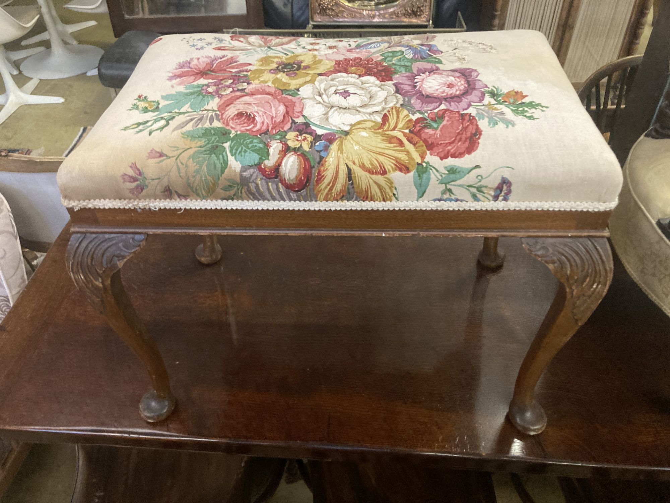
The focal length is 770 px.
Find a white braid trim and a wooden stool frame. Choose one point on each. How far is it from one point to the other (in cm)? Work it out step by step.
White braid trim: at (347, 206), depth ~ 76.7 cm
Wooden stool frame: at (537, 233), depth ~ 77.8 cm
Difference in the image plane ~ 19.4 cm
Depth difference = 77.8 - 76.7 = 1.1 cm
Distance = sqrt(difference in the image plane**2 + depth difference**2) = sqrt(19.4**2 + 1.1**2) = 19.4 cm
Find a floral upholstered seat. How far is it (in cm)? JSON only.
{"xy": [343, 126], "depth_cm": 77.7}
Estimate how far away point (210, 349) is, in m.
1.082
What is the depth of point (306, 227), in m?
0.797
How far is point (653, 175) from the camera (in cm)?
91.8
